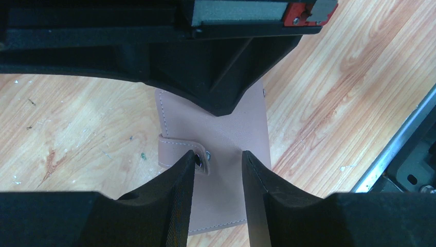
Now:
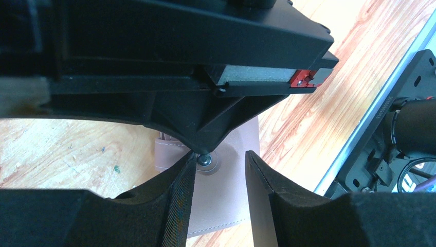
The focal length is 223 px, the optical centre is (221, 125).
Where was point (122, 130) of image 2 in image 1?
[147, 120]
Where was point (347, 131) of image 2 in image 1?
[400, 117]
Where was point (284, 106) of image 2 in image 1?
[314, 91]
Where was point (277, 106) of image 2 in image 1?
[306, 91]
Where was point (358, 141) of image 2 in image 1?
[415, 129]
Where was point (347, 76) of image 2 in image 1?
[398, 52]
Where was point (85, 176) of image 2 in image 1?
[117, 162]
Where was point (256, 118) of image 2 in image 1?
[280, 105]
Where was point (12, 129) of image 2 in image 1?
[61, 121]
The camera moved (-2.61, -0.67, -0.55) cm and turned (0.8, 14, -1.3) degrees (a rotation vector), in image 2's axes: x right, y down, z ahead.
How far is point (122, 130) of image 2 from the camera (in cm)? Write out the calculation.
Same point in image 1: (147, 120)
Lens distortion: small
Without the rotation = (147, 120) rotated by (-0.8, -14, 1.3) degrees = (80, 120)
Parallax in x = 80 - 122 = -42 px
Pixels from centre = 80 - 221 = -141 px
Depth = (focal length * move right - pixels from centre * move ahead) / parallax = (223 * (-2.61) - (-141) * (-0.55)) / (-42) = (-582.03 - 77.55) / (-42) = -659.58 / (-42) = 15.7 cm
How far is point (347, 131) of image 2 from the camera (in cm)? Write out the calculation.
Same point in image 1: (400, 117)
Lens distortion: small
Without the rotation = (400, 117) rotated by (-0.8, -14, 1.3) degrees = (324, 124)
Parallax in x = 324 - 347 = -23 px
Pixels from centre = 324 - 221 = 103 px
Depth = (focal length * move right - pixels from centre * move ahead) / parallax = (223 * (-2.61) - 103 * (-0.55)) / (-23) = (-582.03 - (-56.65)) / (-23) = -525.38 / (-23) = 22.8 cm
